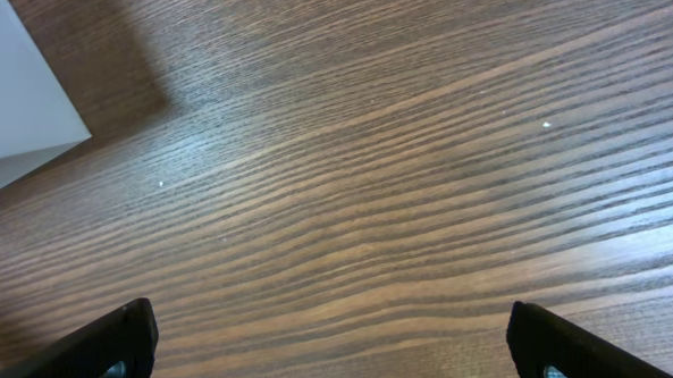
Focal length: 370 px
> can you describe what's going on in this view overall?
the camera is looking down at a brown wooden surface with a few tiny pale specks on it. a plain white object with a sharp corner pokes in at the upper left, and black gripper fingers show at the bottom corners. nothing is being held between them.
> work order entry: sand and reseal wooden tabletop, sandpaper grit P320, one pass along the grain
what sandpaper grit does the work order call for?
P320 grit
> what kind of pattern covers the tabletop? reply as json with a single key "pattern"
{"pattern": "wavy wood grain"}
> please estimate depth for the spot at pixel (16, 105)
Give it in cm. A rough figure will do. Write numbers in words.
nineteen centimetres
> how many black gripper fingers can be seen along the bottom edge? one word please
two
